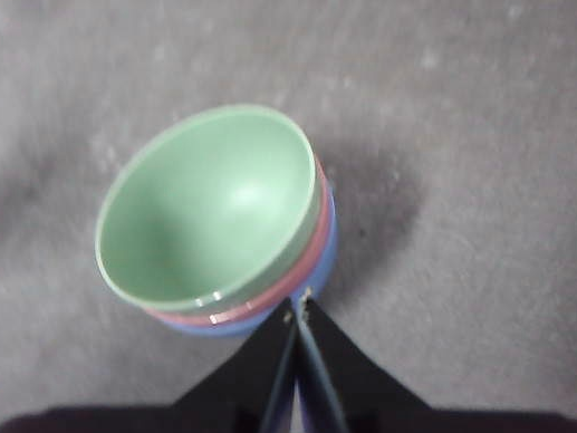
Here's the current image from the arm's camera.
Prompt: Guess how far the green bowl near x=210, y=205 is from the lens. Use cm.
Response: 38.8 centimetres

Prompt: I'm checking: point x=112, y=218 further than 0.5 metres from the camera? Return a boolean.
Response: false

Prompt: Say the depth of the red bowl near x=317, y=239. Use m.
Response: 0.302 metres

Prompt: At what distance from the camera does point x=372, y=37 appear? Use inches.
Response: 19.5 inches

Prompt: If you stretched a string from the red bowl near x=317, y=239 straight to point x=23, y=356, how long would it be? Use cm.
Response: 29.4 centimetres

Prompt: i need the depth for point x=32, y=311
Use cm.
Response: 45.6 centimetres

